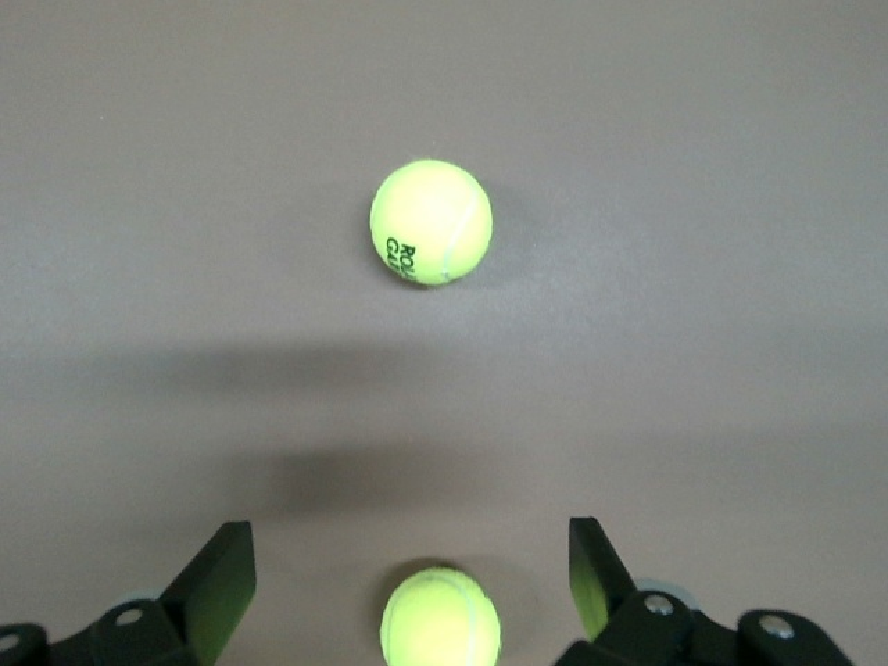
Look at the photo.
the tennis ball located at (430, 211) observed depth (inches): 10.8
grip width for the tennis ball located at (430, 211) (inches): 2.5
